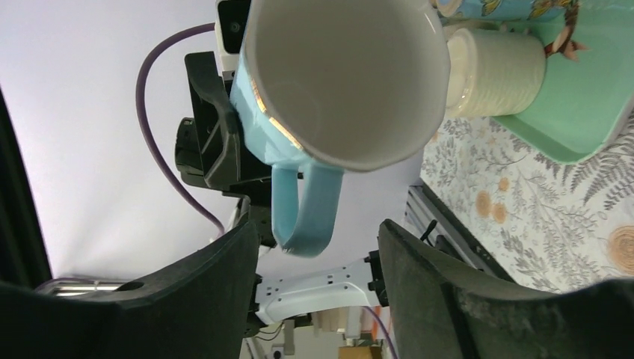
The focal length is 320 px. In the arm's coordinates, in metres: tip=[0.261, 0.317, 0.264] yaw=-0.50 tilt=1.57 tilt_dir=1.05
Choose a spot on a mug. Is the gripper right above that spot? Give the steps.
Mug: pixel (342, 78)
Going straight down, the gripper lands at: (318, 222)
Gap right in the picture ≈ 0.056 m
Gap up in the picture ≈ 0.031 m
Picture right, in the arm's axes = (cos(yaw), sin(yaw)) = (cos(-0.50), sin(-0.50)) = (0.878, -0.479)
Picture up, in the arm's axes = (-sin(yaw), cos(yaw)) = (0.479, 0.878)
Move = gap right × picture right + gap up × picture up = 0.056 × (0.878, -0.479) + 0.031 × (0.479, 0.878) = (0.064, 0.000) m
Goal = tip + move = (0.261, 0.317) + (0.064, 0.000) = (0.325, 0.317) m
Distance to move = √(0.064² + 0.000²) = 0.064 m
Lined up (within 0.02 m)? 0.064 ≥ 0.02, so no
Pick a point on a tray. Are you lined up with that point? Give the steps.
Tray: pixel (573, 120)
Going straight down, the gripper lands at: (318, 222)
Gap right in the picture ≈ -0.057 m (as if seen from straight overhead; perspective puts the point's pixel right of the landing spot)
Gap up in the picture ≈ 0.166 m
Picture right, in the arm's axes = (cos(yaw), sin(yaw)) = (cos(-0.50), sin(-0.50)) = (0.878, -0.479)
Picture up, in the arm's axes = (-sin(yaw), cos(yaw)) = (0.479, 0.878)
Move = gap right × picture right + gap up × picture up = -0.057 × (0.878, -0.479) + 0.166 × (0.479, 0.878) = (0.029, 0.173) m
Goal = tip + move = (0.261, 0.317) + (0.029, 0.173) = (0.290, 0.490) m
Distance to move = √(0.029² + 0.173²) = 0.175 m
Lined up (within 0.02 m)? 0.175 ≥ 0.02, so no
